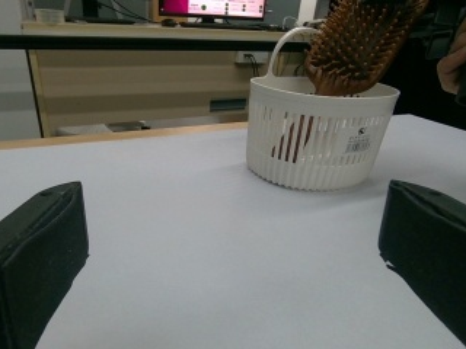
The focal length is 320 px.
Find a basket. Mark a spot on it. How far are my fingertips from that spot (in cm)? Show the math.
Where the fingertips would meet: pixel (225, 195), depth ≈ 11.4 cm
Basket: pixel (315, 134), depth ≈ 30.2 cm
Ahead = object depth - fingertip depth = 30.2 - 11.4 = 18.8 cm
Right of the fingertips ≈ 10.2 cm
Down from the fingertips ≈ -4.6 cm
Straight-line distance = √(ahead² + right² + down²) = √(18.8² + 10.2² + (-4.6)²) = 21.9 cm
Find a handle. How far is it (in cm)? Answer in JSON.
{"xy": [299, 29], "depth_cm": 35.8}
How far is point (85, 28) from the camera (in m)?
1.231
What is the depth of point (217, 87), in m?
1.611
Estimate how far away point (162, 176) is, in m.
0.354
